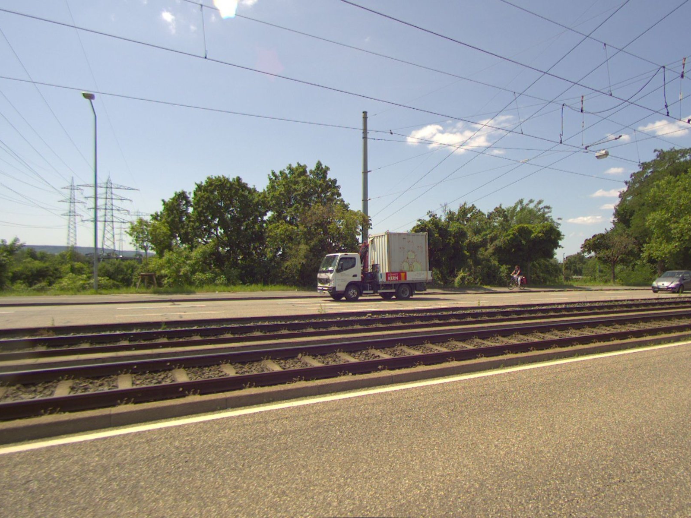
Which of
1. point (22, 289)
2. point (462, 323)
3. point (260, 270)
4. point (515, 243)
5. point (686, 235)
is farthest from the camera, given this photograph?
point (686, 235)

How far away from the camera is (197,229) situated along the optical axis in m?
27.8

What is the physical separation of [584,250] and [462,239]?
1660cm

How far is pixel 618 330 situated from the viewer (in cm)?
938

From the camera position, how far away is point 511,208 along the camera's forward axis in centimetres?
5374

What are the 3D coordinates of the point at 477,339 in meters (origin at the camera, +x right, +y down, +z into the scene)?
(2.74, 1.61, 8.66)

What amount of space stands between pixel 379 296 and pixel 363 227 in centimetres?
913

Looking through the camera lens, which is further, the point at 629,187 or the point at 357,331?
the point at 629,187

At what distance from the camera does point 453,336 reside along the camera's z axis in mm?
8944

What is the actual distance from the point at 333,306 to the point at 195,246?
14.1 meters

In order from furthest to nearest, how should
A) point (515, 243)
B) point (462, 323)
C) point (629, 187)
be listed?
point (629, 187) → point (515, 243) → point (462, 323)

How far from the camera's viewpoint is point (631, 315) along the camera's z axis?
40.4ft

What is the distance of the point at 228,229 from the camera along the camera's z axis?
98.2 ft

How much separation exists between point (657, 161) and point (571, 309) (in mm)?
51666

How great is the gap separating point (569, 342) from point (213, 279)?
70.4 ft

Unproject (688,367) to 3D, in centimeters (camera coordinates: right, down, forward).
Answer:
(502, 152, 595)

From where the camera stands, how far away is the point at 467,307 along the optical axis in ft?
45.6

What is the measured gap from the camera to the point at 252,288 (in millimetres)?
23904

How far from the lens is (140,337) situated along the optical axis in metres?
8.83

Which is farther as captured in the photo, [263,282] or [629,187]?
[629,187]

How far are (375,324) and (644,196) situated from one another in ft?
185

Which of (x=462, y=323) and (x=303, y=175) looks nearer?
(x=462, y=323)

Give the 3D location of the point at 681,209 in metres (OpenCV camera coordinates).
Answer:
(34.26, -4.84, 41.64)
